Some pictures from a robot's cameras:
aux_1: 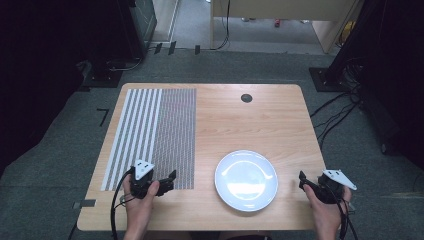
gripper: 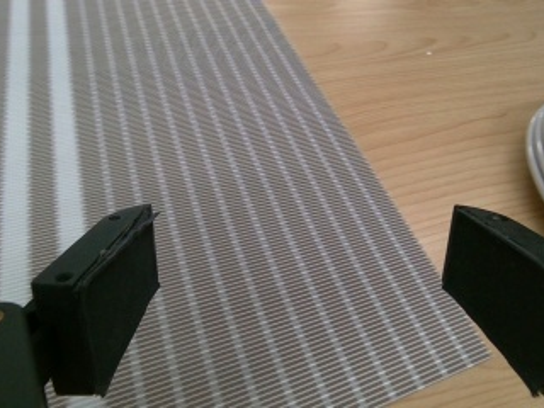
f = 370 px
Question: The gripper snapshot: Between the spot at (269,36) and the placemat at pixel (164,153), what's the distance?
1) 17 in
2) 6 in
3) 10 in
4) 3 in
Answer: 2

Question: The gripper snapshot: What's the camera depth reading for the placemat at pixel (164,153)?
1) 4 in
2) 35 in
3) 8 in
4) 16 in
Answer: 3

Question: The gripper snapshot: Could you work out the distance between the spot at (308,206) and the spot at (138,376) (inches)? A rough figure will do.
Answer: 4 in.

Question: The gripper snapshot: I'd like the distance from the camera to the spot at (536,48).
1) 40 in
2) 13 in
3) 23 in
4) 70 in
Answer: 2

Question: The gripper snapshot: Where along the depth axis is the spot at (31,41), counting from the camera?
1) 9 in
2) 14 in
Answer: 1

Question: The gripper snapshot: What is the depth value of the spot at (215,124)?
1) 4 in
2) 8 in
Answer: 2

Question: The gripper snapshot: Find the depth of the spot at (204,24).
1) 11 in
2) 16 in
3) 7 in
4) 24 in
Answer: 1

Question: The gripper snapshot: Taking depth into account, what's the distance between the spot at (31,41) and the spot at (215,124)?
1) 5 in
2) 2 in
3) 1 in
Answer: 1

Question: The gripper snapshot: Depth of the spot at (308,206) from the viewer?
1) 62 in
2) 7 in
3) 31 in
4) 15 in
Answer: 2

